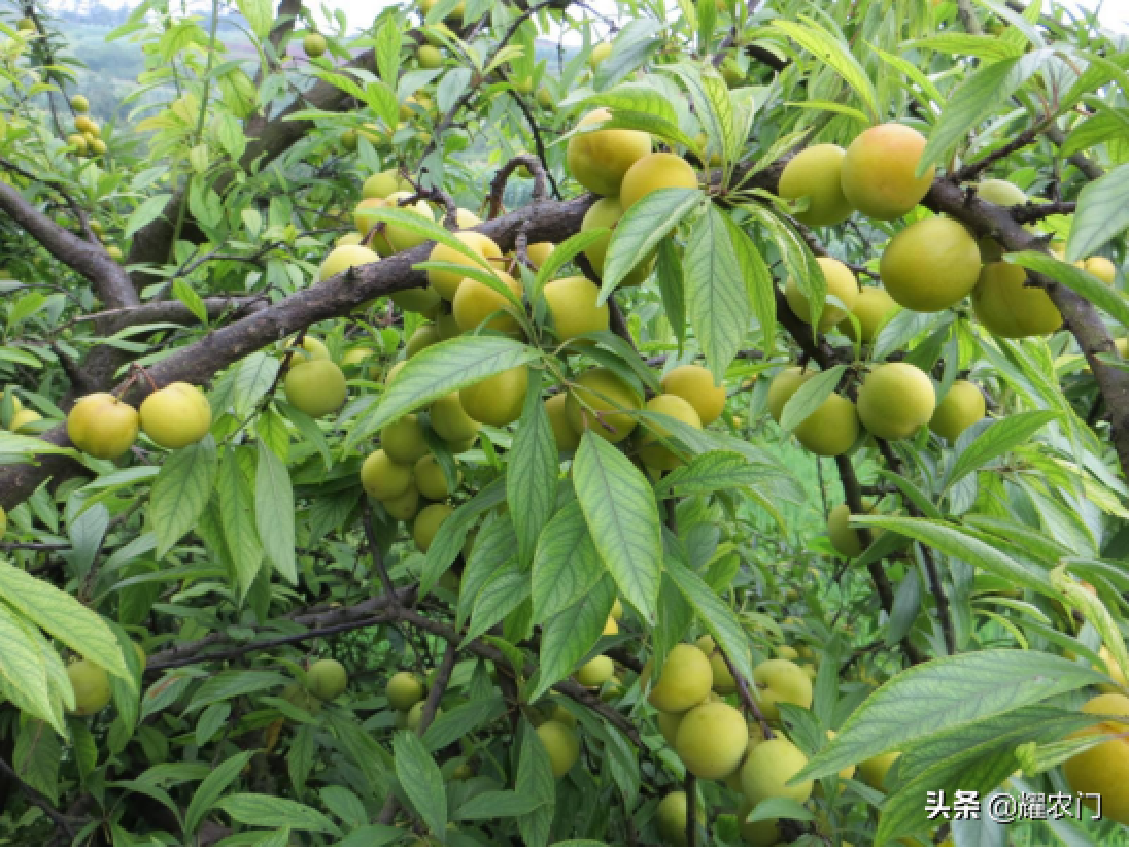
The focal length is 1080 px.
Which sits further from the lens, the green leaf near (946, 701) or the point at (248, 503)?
As for the point at (248, 503) and the green leaf near (946, 701), the farther away is the point at (248, 503).
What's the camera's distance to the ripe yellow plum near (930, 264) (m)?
Judging by eye, the ripe yellow plum near (930, 264) is 0.461 m from the camera.
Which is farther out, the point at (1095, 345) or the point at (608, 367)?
Between the point at (608, 367) and the point at (1095, 345), the one that lies farther from the camera is the point at (608, 367).
